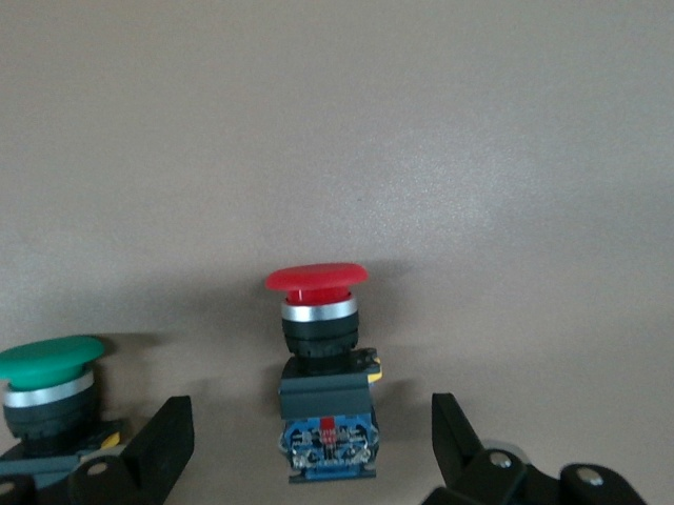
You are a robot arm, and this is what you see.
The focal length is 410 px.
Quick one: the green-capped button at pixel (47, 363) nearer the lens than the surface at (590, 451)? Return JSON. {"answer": true}
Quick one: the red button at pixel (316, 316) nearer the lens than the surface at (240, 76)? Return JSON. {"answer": true}
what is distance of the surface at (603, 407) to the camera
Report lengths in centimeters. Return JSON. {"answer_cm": 17.3}
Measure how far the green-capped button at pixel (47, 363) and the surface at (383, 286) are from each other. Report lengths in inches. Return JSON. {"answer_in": 5.2}
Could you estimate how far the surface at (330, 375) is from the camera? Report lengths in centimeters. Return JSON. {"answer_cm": 15.2}
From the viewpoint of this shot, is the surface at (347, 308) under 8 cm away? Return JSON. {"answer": false}
